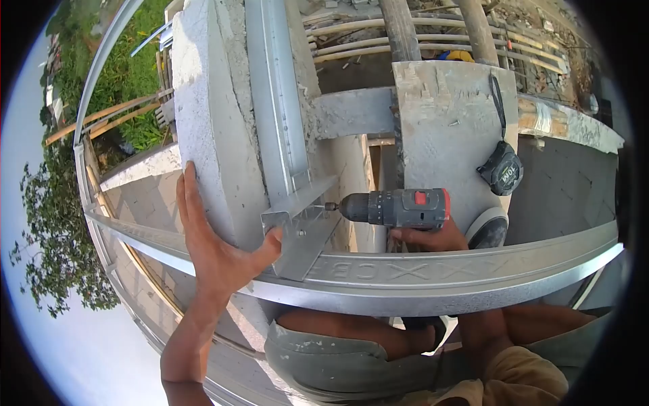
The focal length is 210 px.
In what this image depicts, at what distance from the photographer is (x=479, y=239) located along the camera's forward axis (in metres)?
0.306

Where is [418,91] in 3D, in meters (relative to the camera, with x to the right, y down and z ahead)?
(0.162, -0.166, 0.266)

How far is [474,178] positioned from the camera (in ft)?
0.978

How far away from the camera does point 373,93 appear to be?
36.2cm

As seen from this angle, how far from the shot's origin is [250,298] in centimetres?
24.5

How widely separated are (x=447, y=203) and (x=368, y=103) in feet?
0.820

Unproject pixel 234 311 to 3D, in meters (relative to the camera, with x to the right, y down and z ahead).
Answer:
(-0.125, 0.179, 0.271)

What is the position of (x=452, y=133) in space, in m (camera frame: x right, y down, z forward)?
(0.231, -0.106, 0.281)

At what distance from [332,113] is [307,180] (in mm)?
180

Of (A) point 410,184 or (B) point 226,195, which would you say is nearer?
(B) point 226,195

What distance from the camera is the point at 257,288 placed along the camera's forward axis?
22.5 cm

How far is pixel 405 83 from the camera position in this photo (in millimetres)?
266

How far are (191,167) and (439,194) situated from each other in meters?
0.302

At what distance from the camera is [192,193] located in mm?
196

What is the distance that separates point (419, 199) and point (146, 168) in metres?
1.032

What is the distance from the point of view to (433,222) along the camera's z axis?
23.2cm

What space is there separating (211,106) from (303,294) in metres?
0.223

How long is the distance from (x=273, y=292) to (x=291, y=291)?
26 mm

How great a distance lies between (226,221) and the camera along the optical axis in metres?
0.218
